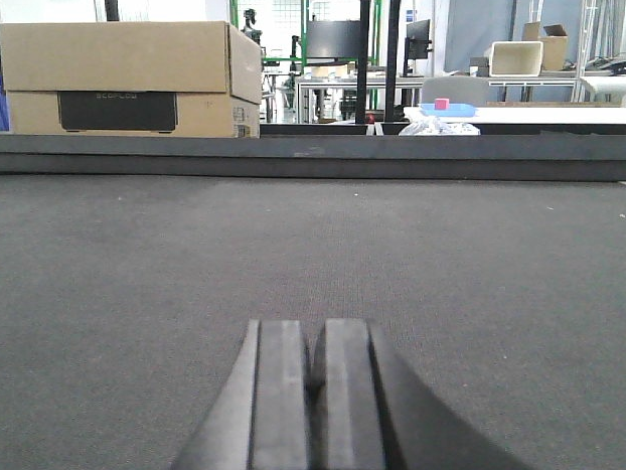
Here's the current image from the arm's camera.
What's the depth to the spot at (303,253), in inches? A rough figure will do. 24 inches.
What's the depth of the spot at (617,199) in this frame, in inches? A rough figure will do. 31 inches.
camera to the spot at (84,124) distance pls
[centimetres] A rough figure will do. 99 centimetres.
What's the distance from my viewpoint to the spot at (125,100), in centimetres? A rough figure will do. 97 centimetres.
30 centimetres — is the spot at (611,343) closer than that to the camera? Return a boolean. False
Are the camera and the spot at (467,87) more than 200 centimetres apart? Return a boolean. True
